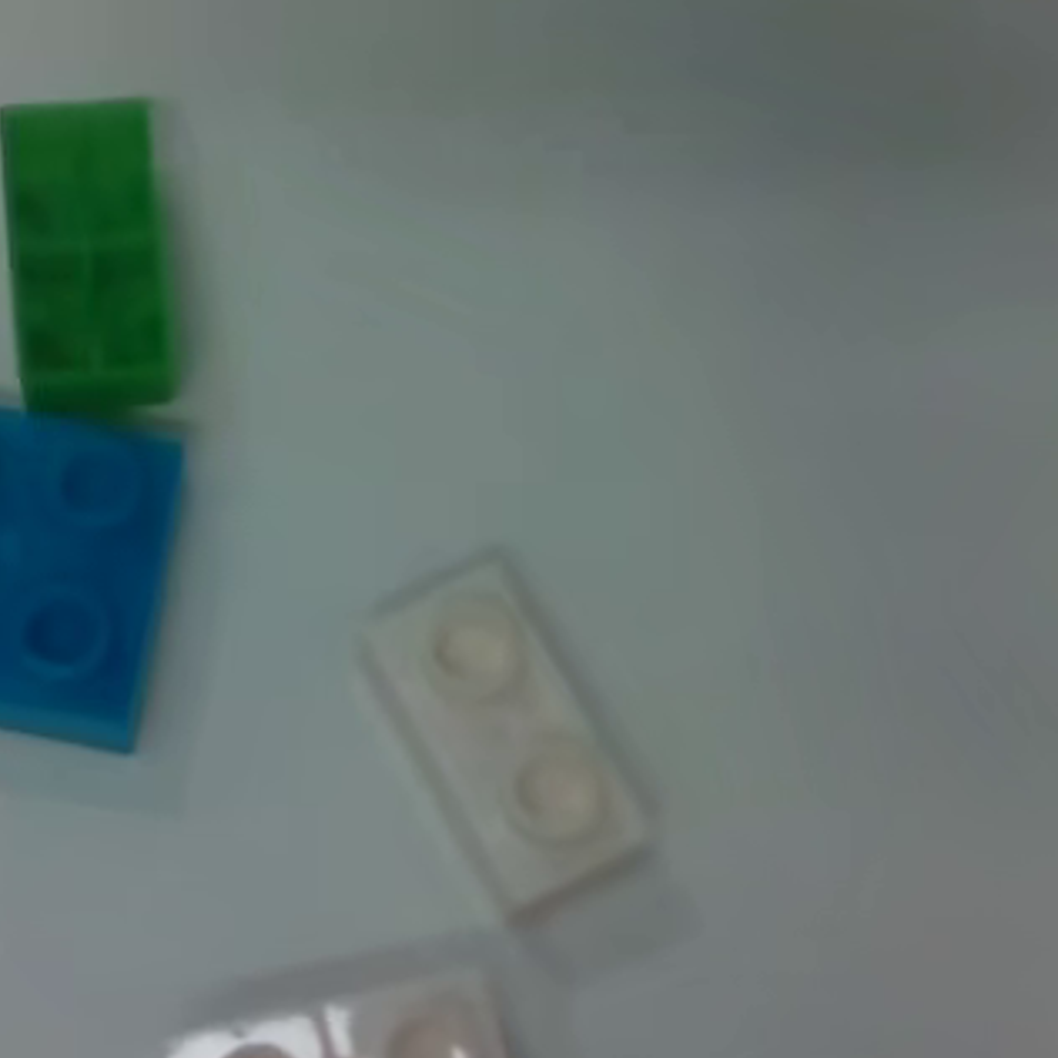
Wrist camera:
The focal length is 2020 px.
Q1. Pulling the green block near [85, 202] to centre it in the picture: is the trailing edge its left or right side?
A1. Left.

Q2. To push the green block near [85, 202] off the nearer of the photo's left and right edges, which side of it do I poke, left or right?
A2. Right.

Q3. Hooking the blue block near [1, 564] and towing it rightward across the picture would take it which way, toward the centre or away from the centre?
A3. Toward the centre.

